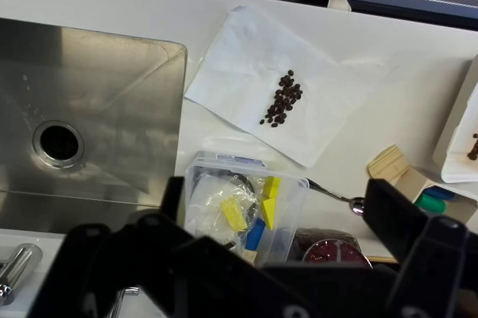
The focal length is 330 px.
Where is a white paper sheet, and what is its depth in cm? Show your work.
Pixel: (231, 72)
Opposite edges: (213, 40), (348, 117)
Span in pixels = √((348 - 213)² + (117 - 40)²) = 155 px
Physical span ≈ 27.7 cm
Depth = focal length × physical span / span in pixels = 330 × 27.7 / 155 = 59.0 cm
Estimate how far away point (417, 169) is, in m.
0.648
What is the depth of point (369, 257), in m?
0.720
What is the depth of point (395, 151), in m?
0.627
